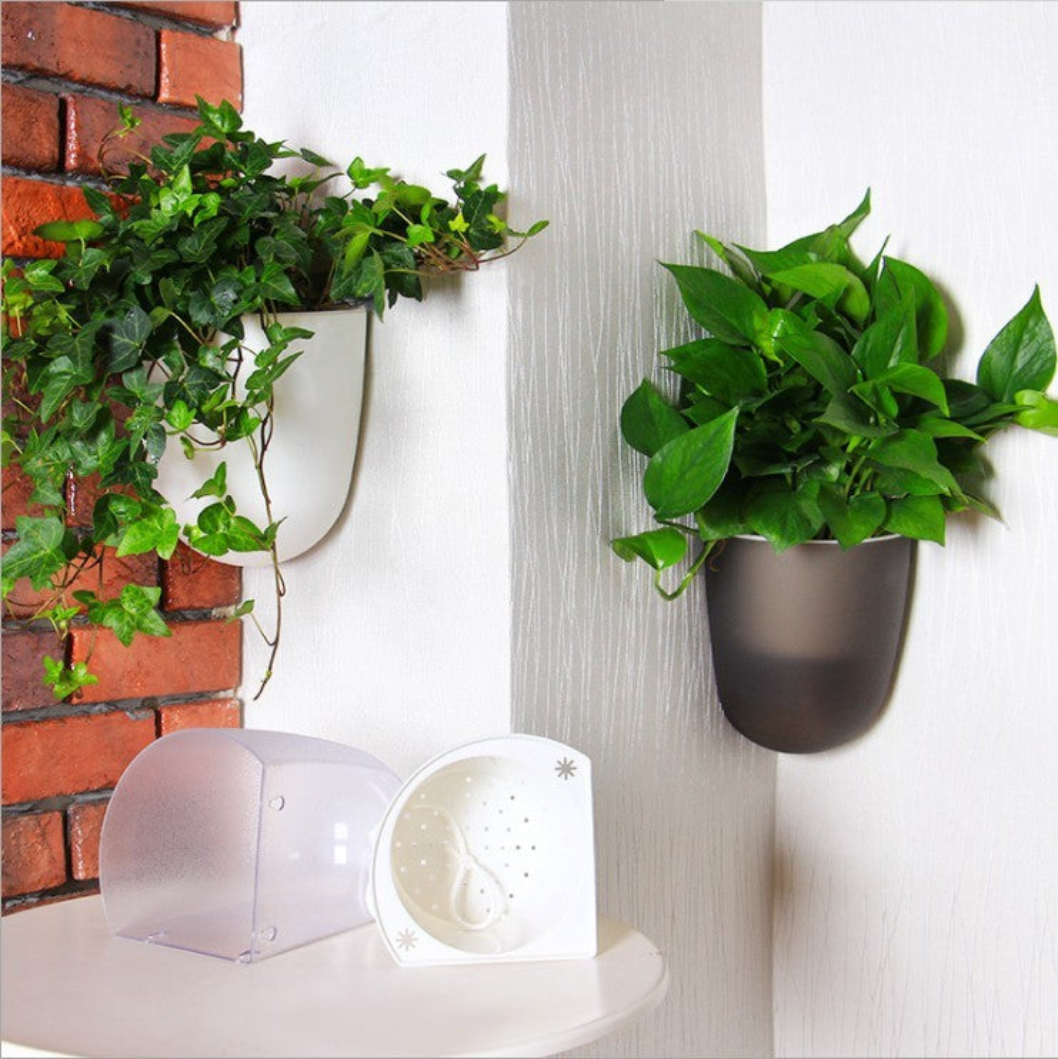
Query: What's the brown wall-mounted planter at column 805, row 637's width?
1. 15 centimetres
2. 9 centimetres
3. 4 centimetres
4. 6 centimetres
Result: 1
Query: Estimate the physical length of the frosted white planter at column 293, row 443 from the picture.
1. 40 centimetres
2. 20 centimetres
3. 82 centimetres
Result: 2
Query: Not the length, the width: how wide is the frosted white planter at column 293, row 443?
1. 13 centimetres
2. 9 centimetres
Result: 1
